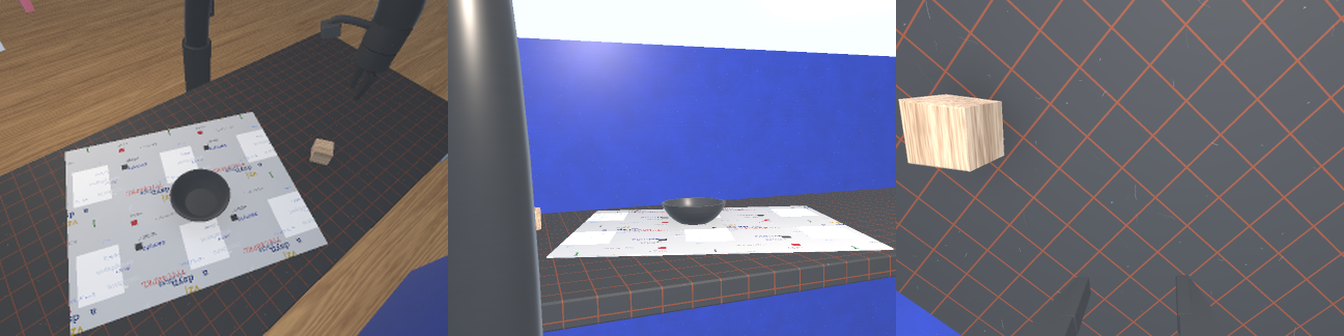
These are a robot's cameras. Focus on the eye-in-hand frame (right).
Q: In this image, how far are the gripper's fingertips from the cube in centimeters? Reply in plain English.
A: The distance from the fingertips to the cube is 13.6 cm.
